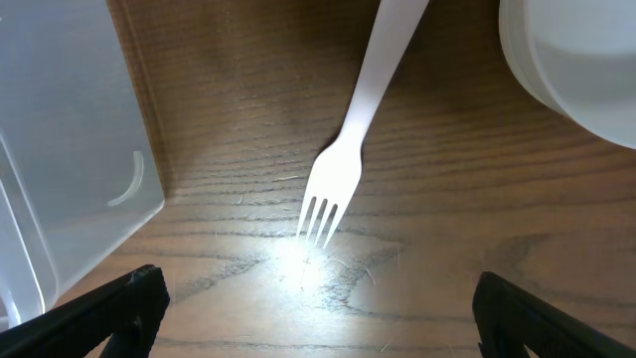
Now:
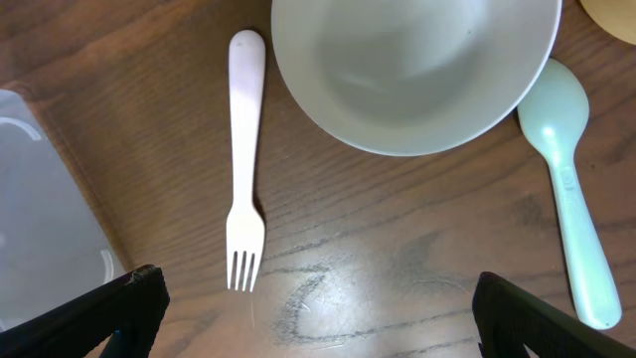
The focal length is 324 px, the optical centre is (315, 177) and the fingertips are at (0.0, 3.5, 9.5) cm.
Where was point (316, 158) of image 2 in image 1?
[451, 115]
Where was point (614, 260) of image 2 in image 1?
out of view
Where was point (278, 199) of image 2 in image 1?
[386, 149]
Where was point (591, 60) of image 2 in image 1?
out of view
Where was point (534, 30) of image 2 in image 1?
out of view
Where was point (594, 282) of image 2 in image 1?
out of view
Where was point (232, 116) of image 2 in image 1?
[372, 33]
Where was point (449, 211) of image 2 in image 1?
[569, 216]
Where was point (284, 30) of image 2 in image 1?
out of view
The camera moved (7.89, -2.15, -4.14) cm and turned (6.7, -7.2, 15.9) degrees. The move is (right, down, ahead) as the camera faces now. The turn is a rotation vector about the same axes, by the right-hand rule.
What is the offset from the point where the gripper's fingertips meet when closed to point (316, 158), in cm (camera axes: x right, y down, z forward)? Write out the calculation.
In image 1: (451, 115)
Lens distortion: small
Without the rotation = (451, 115) rotated by (-6.7, 7.2, -15.9) degrees = (479, 109)
Disparity in x = 479 − 316 = 163 px
Pixels from centre = 479 − 315 = 164 px
Depth = (focal length × move right − pixels from centre × move ahead) ÷ disparity = (324 × 7.89 − 164 × (-4.14)) ÷ 163 = (2556.36 − (-678.96)) ÷ 163 = 3235.32 ÷ 163 = 19.8 cm
Right of the camera = (x − centre x) × depth ÷ focal length = (316 − 315) × 19.8 ÷ 324 = 0.1 cm
Down from the camera = (y − centre y) × depth ÷ focal length = (158 − 177) × 19.8 ÷ 324 = -1.2 cm
From the fingertips = (right, down, depth) − fingertips = (0.1, -1.2, 19.8) − (0.0, 3.5, 9.5) = (0.1, -4.7, 10.3) cm
Between the fingers? no
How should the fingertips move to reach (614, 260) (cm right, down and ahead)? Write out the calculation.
In image 1: out of view, so can't triangulate
Depth ≈ 18.2 cm
Right of the camera ≈ 17.1 cm
Down from the camera ≈ 4.7 cm
From the fingertips = (right, down, depth) − fingertips = (17.1, 4.7, 18.2) − (0.0, 3.5, 9.5) = (17.1, 1.2, 8.7) cm
Between the fingers? no
